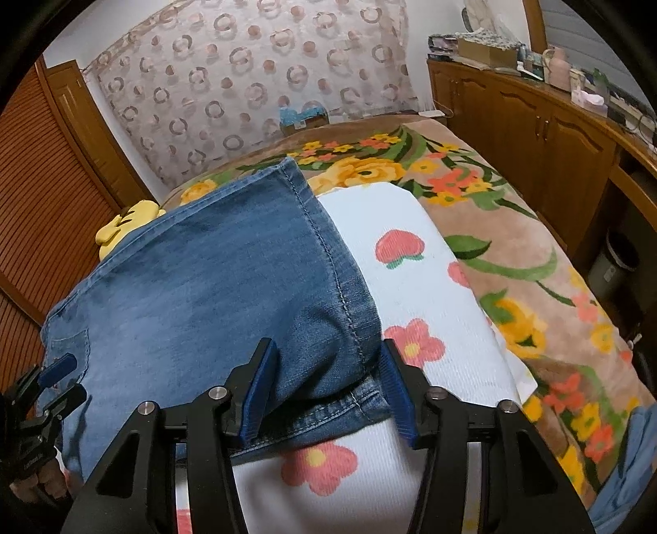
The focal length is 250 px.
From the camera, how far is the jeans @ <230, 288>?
166 mm
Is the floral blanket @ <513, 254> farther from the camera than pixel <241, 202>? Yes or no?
Yes
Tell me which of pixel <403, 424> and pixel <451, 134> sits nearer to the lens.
Pixel <403, 424>
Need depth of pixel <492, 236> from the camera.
482 mm
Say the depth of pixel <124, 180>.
1387 mm
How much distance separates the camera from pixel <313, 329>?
124 mm
